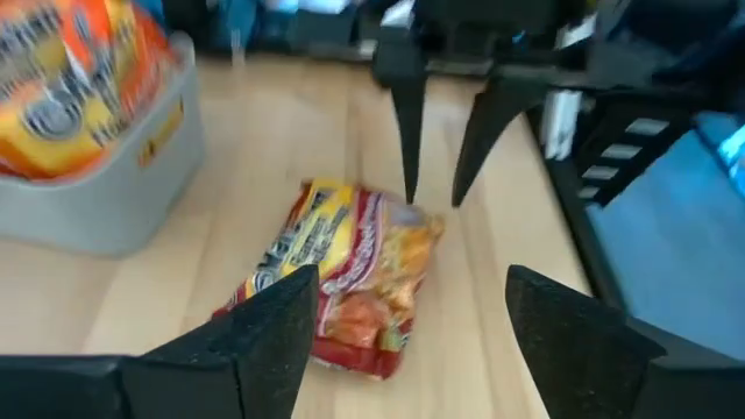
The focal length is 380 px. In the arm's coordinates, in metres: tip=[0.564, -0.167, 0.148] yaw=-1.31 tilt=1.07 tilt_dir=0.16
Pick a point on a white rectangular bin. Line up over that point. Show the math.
White rectangular bin: pixel (97, 214)
Where the gripper would land: (351, 404)
Error right in the image ≈ -0.150 m
Error up in the image ≈ 0.075 m
Image right, in the arm's axes = (cos(yaw), sin(yaw)) = (cos(-1.31), sin(-1.31)) = (0.258, -0.966)
Image up, in the arm's axes = (-sin(yaw), cos(yaw)) = (0.966, 0.258)
Move = error right × image right + error up × image up = -0.150 × (0.258, -0.966) + 0.075 × (0.966, 0.258) = (0.034, 0.164) m
Goal = tip + move = (0.564, -0.167) + (0.034, 0.164) = (0.598, -0.003) m
Distance to move = √(0.034² + 0.164²) = 0.167 m
Lined up before moving (within 0.02 m)? 0.167 ≥ 0.02, so no
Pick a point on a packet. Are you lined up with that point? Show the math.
Packet: pixel (355, 233)
Where the gripper would land: (351, 404)
Error right in the image ≈ -0.007 m
Error up in the image ≈ 0.088 m
Image right, in the arm's axes = (cos(yaw), sin(yaw)) = (cos(-1.31), sin(-1.31)) = (0.258, -0.966)
Image up, in the arm's axes = (-sin(yaw), cos(yaw)) = (0.966, 0.258)
Move = error right × image right + error up × image up = -0.007 × (0.258, -0.966) + 0.088 × (0.966, 0.258) = (0.083, 0.029) m
Goal = tip + move = (0.564, -0.167) + (0.083, 0.029) = (0.647, -0.138) m
Distance to move = √(0.083² + 0.029²) = 0.088 m
Lined up (within 0.02 m)? 0.088 ≥ 0.02, so no
